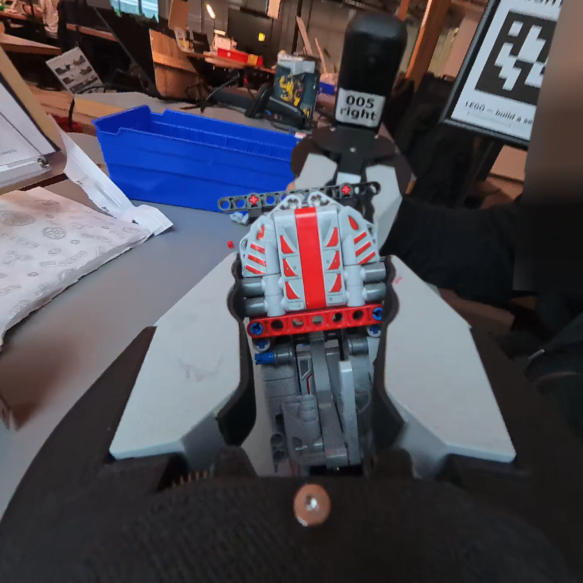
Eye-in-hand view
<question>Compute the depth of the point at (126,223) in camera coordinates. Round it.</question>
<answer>0.41m</answer>
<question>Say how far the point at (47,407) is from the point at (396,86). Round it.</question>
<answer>3.48m</answer>
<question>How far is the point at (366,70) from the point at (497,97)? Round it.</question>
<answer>0.65m</answer>
